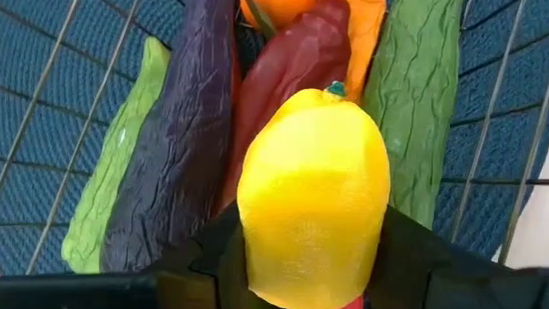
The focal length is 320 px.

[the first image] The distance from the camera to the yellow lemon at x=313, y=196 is 7.7 centimetres.
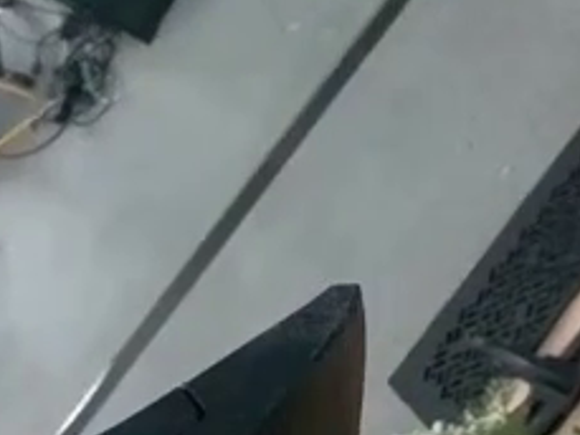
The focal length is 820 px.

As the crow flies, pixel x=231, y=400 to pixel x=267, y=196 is 200.2 centimetres.
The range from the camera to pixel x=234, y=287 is 204.8 centimetres.
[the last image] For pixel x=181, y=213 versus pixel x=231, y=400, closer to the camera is pixel x=231, y=400.
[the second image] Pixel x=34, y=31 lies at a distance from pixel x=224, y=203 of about 151.0 centimetres.
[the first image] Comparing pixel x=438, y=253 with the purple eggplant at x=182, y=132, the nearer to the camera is pixel x=438, y=253.
